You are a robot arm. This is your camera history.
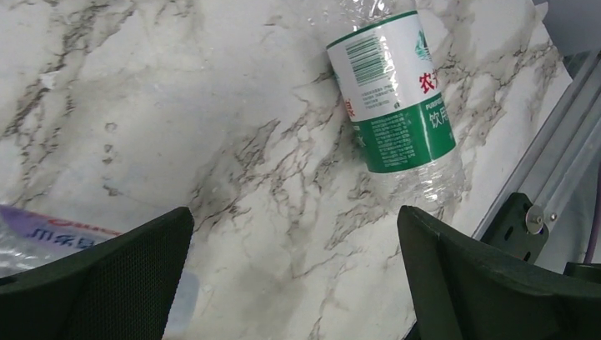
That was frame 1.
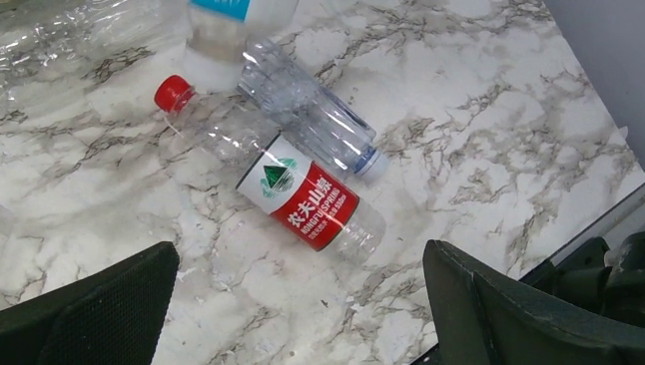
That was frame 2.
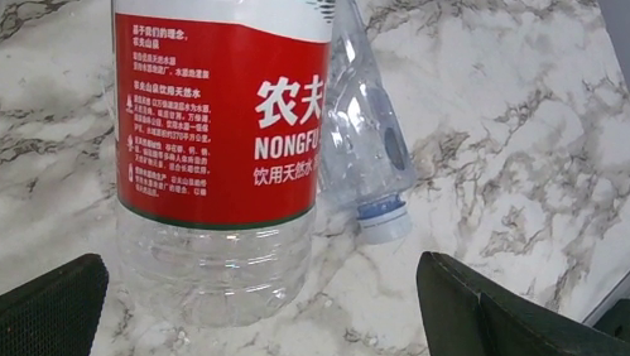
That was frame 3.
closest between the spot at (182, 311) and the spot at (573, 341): the spot at (573, 341)
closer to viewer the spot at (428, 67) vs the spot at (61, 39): the spot at (61, 39)
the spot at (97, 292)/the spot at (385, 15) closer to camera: the spot at (97, 292)
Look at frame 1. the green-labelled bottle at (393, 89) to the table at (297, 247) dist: 12.6 centimetres
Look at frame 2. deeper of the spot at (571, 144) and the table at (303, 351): the spot at (571, 144)
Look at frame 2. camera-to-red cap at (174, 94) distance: 36.1 centimetres
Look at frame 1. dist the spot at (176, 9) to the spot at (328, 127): 12.5 centimetres
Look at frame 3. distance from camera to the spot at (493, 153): 48.4 centimetres
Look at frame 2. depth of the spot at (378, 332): 41.0 centimetres
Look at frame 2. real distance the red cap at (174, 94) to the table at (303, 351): 24.9 centimetres
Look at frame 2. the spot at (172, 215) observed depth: 37.4 centimetres
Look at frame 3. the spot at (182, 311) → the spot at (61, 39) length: 19.5 centimetres
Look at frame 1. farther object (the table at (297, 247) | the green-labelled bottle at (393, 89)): the table
